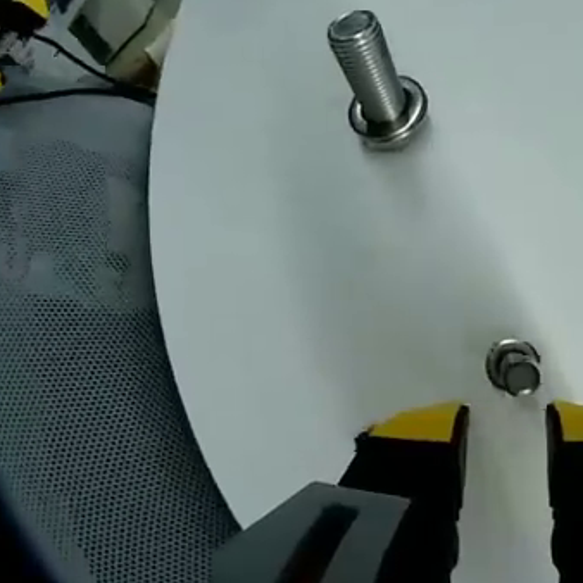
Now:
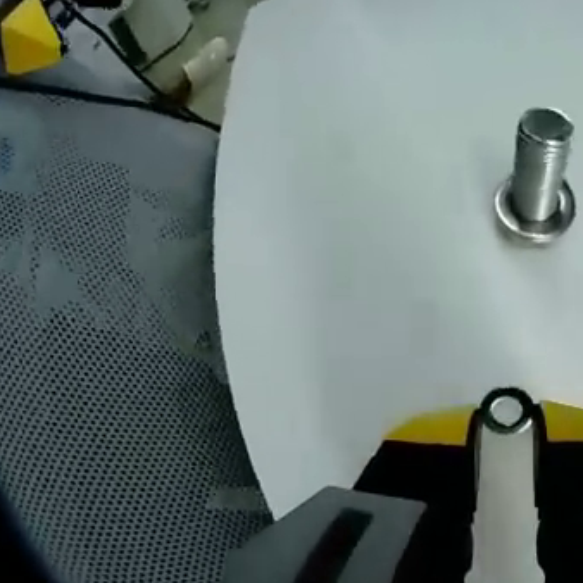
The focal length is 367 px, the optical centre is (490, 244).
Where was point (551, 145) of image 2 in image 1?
[359, 39]
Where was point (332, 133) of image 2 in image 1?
[241, 79]
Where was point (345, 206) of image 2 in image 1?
[246, 139]
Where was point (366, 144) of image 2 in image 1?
[267, 82]
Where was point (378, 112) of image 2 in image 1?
[280, 53]
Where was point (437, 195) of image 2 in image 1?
[318, 115]
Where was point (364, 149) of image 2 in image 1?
[265, 87]
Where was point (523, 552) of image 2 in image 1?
hidden
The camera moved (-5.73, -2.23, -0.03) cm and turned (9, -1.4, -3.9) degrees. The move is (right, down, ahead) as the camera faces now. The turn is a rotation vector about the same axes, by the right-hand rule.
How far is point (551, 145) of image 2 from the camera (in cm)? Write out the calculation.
Match in image 1: (359, 39)
Lens distortion: too large to triangulate
Depth by eye ≈ 11.6 cm
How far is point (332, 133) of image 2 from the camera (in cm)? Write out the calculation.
Match in image 1: (241, 79)
Lens distortion: too large to triangulate
Depth by eye ≈ 20.8 cm
